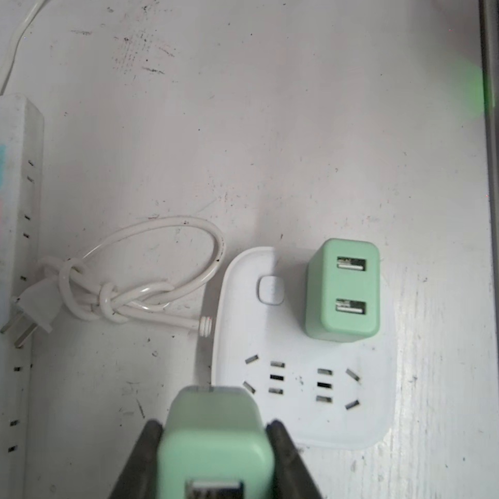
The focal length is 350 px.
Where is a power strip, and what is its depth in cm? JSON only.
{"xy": [320, 385], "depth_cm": 18.5}
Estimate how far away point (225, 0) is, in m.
0.316
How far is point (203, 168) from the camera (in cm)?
26.7
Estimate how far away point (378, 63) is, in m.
0.276
